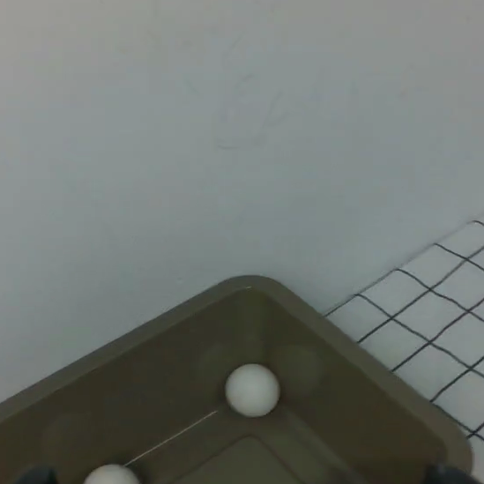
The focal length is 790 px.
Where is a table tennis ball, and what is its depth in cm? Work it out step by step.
Pixel: (250, 384)
Edge pixels: (225, 390), (279, 390)
Apparent span = 279 - 225 = 54 px
Actual span ≈ 4.0 cm
Distance from the camera = focal length · actual span / apparent span = 790 · 4.0 / 54 = 58.5 cm
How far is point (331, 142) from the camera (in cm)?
56.2
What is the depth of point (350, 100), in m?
0.55
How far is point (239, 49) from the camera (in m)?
0.47
